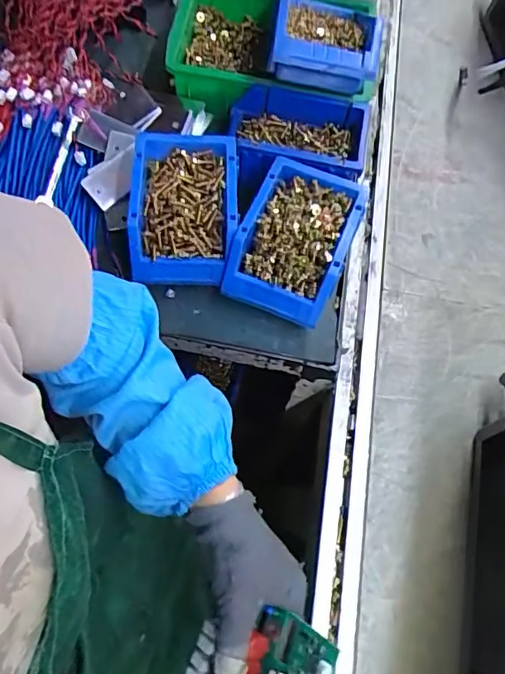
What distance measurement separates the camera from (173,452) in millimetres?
393

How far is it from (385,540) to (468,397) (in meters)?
0.174

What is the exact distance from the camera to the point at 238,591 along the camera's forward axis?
37.2 cm

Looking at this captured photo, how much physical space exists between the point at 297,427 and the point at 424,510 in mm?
243

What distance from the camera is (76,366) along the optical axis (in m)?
0.393

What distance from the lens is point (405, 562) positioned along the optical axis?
0.473m

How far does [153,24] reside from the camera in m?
0.691

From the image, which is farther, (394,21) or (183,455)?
(394,21)

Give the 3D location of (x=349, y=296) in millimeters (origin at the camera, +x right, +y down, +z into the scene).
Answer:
(110, -45, 583)

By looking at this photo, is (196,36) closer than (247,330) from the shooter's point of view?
No

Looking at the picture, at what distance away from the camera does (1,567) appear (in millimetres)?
254

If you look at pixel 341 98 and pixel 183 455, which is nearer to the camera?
pixel 183 455

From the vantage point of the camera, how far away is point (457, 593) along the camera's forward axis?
1.548 feet

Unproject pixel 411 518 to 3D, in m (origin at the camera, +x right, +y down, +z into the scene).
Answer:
(0.151, 0.173, 0.493)

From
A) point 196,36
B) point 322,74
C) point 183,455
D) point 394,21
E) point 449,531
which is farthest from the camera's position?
point 394,21

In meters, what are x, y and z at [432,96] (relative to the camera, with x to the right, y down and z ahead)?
(0.247, -0.330, 0.708)

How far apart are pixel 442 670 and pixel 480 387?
0.877 feet

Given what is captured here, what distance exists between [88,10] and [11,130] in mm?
174

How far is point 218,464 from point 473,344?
0.326m

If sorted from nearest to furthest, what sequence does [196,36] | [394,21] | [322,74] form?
[322,74], [196,36], [394,21]

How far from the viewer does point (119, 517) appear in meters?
0.462

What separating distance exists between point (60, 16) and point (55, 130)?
140 mm

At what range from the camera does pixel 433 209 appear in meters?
0.643
